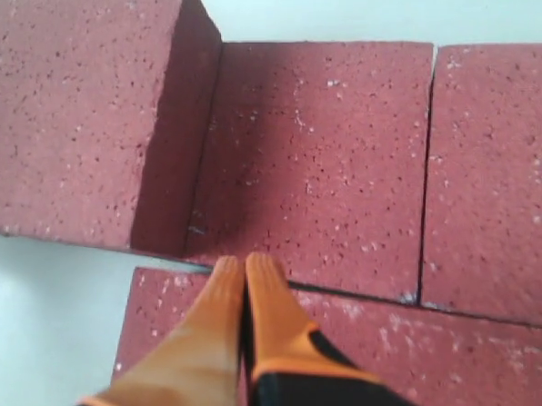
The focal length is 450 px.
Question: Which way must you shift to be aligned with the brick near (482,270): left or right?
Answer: right

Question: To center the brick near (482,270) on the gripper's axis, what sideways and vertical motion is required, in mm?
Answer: 94 mm to the right, 28 mm down

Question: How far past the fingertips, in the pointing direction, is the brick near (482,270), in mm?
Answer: 52 mm

